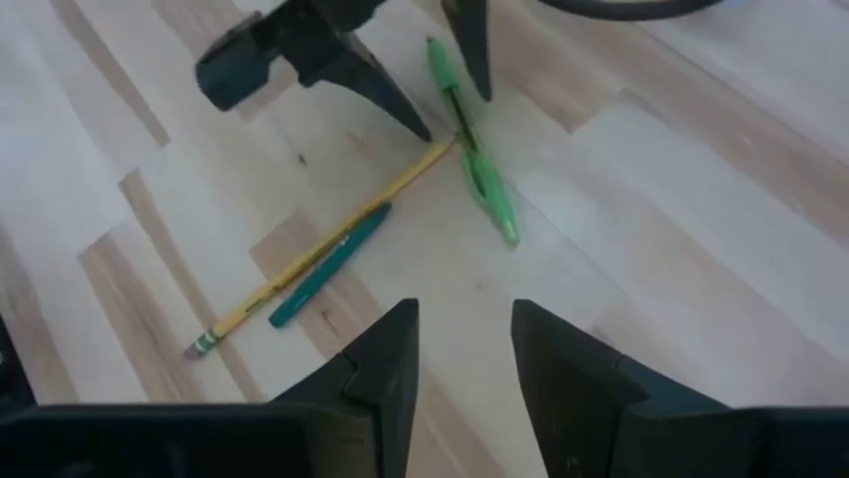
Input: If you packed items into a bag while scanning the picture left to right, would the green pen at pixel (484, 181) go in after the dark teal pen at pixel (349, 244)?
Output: yes
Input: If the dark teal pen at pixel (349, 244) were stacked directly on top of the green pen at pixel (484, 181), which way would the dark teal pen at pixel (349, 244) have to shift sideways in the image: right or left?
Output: right
